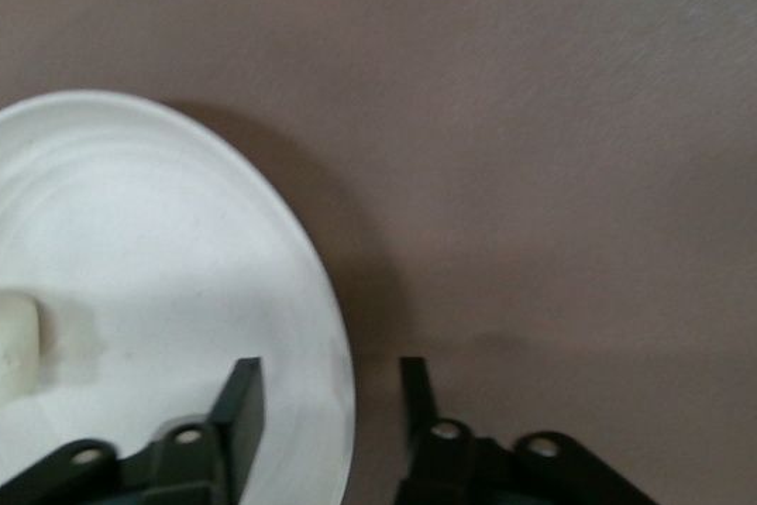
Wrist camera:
Operator: Is the plate at column 169, row 268 right of the gripper or left of it?
Robot: left
Operator: What forward distance along the approach axis separates the fingertips from the plate at column 169, row 268, in centimeters? Digits only.
Robot: 3.4
